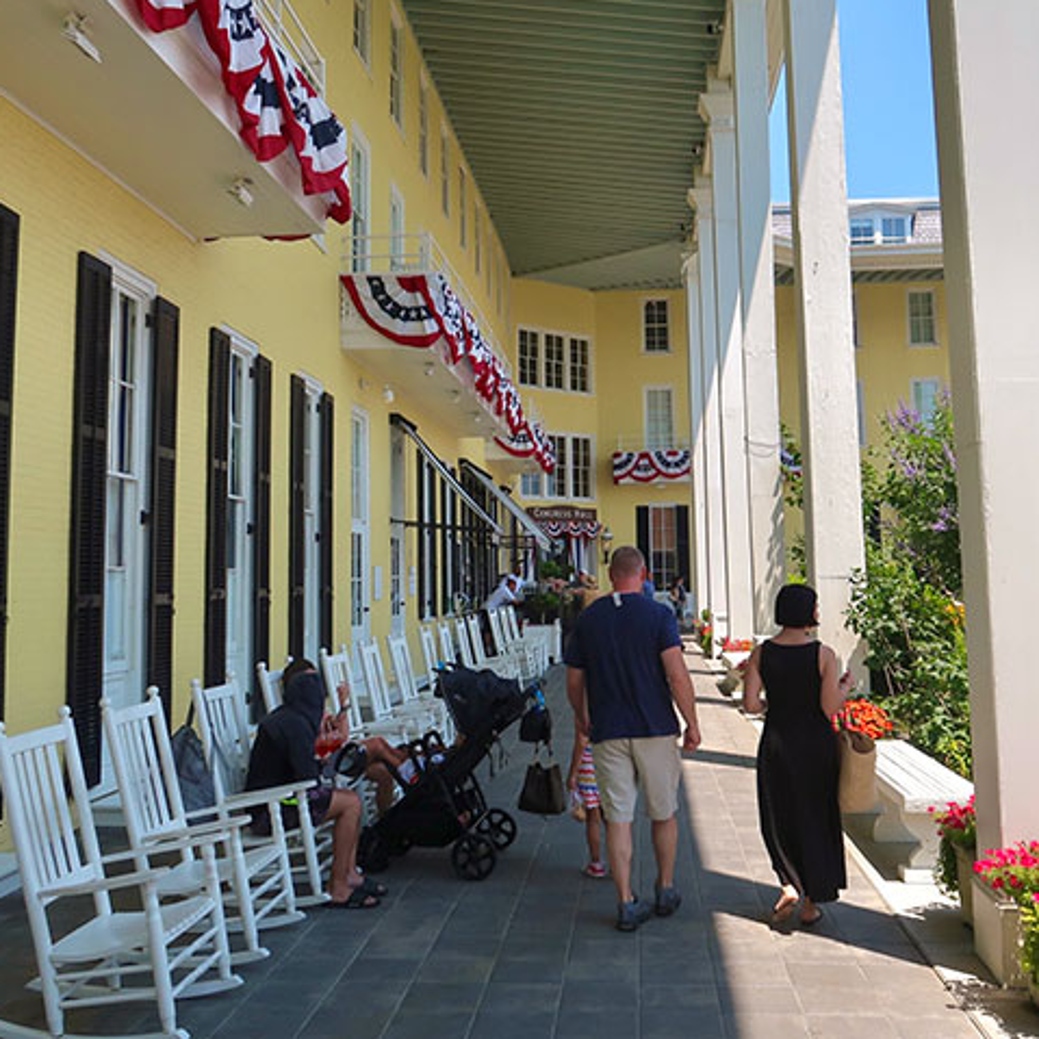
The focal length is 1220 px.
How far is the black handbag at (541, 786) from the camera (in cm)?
642.2
